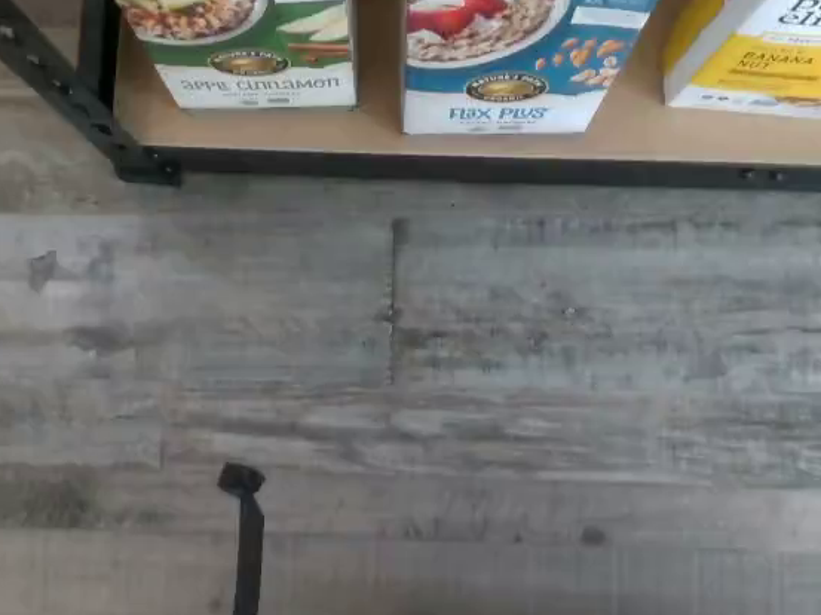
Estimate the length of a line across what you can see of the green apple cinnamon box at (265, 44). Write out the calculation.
True span ≈ 12.2 cm
Endpoints: (144, 44), (352, 44)
Span in pixels = 352 - 144 = 208 px
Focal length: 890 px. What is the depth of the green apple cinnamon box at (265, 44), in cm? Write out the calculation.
Depth = focal length × true span / span in pixels = 890 × 12.2 / 208 = 52.2 cm
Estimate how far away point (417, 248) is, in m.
0.701
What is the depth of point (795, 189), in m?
0.676
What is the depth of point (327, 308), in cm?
70.1
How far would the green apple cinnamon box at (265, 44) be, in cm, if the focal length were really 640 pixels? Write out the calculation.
Depth = focal length × true span / span in pixels = 640 × 12.2 / 208 = 37.5 cm
